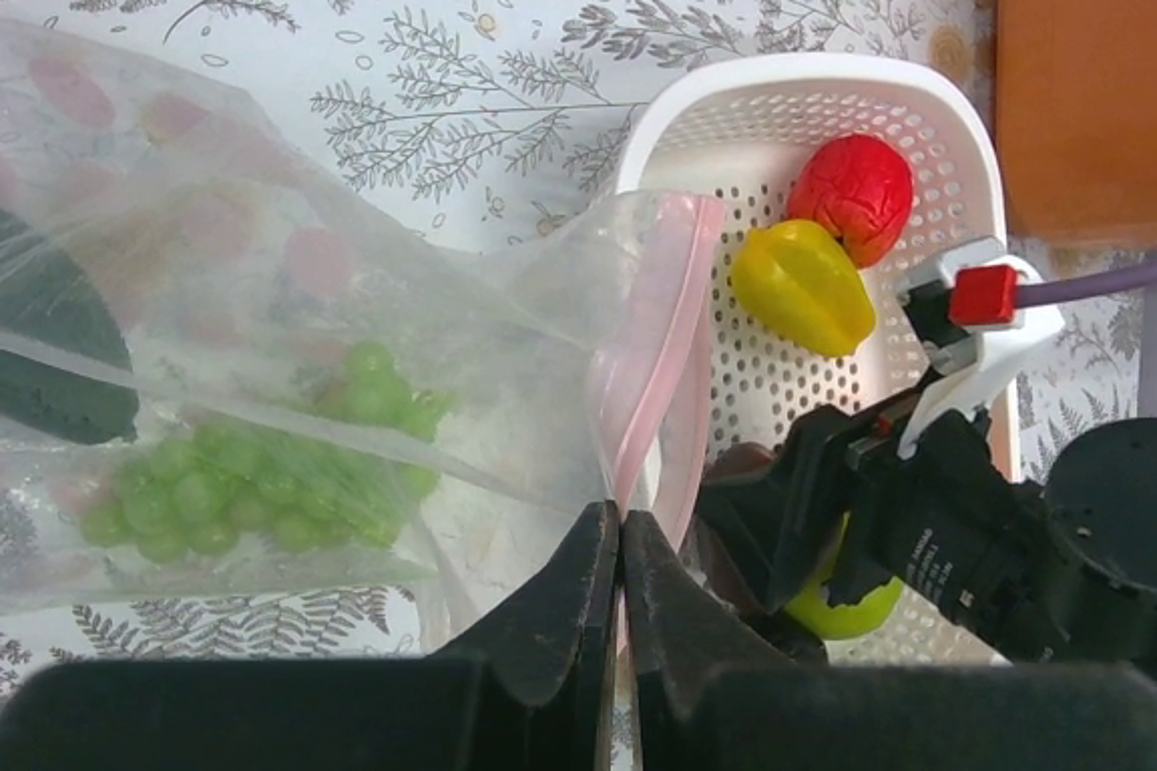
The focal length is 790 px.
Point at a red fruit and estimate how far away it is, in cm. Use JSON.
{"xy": [854, 189], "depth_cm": 40.0}
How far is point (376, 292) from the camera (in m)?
0.33
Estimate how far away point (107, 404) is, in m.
0.29
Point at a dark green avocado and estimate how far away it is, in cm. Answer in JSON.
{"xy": [51, 306], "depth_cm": 28.3}
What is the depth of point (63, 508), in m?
0.30
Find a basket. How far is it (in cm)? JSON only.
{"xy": [730, 135], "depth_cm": 40.8}
